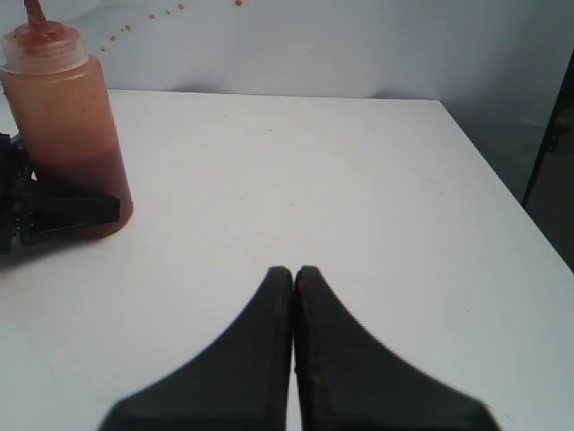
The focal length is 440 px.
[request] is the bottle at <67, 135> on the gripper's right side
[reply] No.
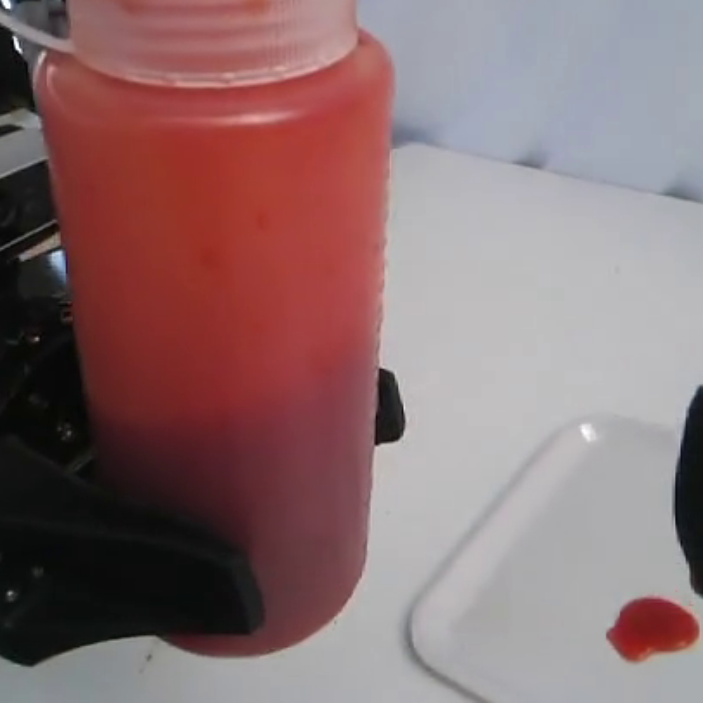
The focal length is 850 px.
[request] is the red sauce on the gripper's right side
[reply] Yes.
